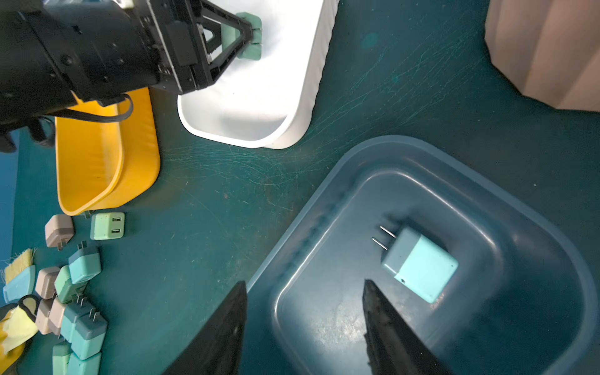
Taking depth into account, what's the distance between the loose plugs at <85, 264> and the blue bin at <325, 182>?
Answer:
Straight-line distance, the loose plugs at <85, 264> to the blue bin at <325, 182>: 449 mm.
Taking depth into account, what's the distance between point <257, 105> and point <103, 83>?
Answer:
Straight-line distance, point <257, 105> to point <103, 83>: 165 mm.
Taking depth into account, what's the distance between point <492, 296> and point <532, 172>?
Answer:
Straight-line distance, point <492, 296> to point <532, 172>: 103 mm.
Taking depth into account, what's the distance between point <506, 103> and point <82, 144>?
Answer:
Straight-line distance, point <506, 103> to point <82, 144>: 625 mm.
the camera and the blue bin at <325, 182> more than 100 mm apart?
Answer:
yes
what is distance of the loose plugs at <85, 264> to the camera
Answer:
The loose plugs at <85, 264> sits 358 mm from the camera.
